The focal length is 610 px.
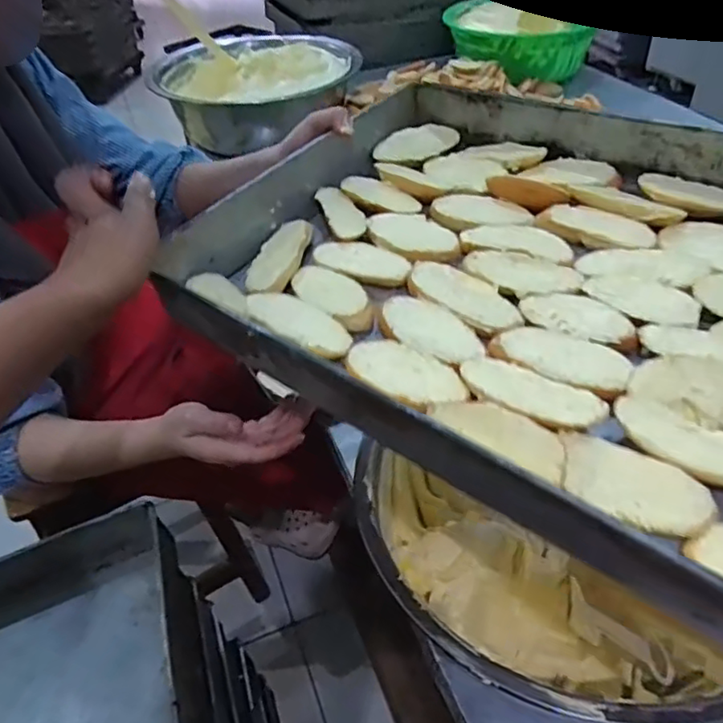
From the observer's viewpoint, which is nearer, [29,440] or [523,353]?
[523,353]

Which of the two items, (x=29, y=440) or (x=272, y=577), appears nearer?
(x=29, y=440)

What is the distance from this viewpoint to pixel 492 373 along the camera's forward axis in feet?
1.31

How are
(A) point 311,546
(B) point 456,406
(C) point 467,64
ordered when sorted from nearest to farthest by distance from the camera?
(B) point 456,406
(A) point 311,546
(C) point 467,64

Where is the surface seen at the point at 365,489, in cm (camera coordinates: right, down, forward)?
(0.4, 11.3, 53.9)

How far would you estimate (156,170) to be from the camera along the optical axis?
0.74 m

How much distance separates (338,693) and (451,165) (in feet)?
3.22

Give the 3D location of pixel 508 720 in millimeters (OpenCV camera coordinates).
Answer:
(125, 307, 522)

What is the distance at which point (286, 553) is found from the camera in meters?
1.33

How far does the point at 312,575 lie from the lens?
4.275ft

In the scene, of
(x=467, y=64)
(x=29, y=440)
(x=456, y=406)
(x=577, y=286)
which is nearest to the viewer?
(x=456, y=406)

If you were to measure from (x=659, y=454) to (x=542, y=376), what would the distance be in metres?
0.08

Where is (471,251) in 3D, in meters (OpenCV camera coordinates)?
(0.091, -0.090, 0.504)

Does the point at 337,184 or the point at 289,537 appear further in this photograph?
the point at 289,537

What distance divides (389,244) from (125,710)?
17.33 inches

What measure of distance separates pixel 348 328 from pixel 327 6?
161.5cm

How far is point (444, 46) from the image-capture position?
1860mm

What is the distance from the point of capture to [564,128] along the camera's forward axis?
1.850 ft

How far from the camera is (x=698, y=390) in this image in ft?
1.20

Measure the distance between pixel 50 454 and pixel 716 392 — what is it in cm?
55.1

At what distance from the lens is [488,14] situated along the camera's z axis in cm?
171.0

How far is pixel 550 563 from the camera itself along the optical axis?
52.1 cm

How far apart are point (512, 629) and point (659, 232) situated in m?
0.35
